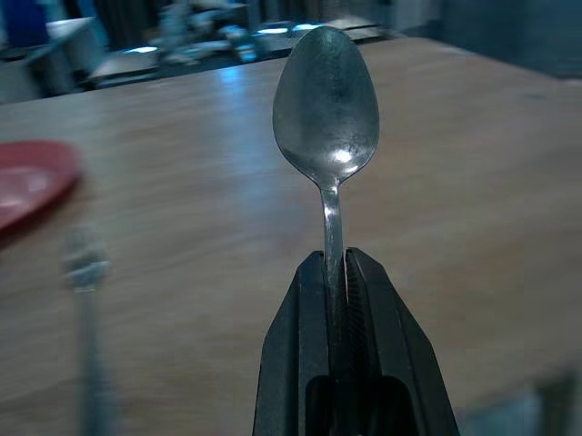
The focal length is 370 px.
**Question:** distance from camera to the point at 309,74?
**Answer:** Roughly 0.131 m

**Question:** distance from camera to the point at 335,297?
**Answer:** Roughly 0.093 m

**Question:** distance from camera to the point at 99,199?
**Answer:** Roughly 0.322 m

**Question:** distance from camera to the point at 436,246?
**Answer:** Roughly 0.236 m

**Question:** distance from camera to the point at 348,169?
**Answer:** Roughly 0.125 m

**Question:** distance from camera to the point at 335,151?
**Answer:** Roughly 0.126 m

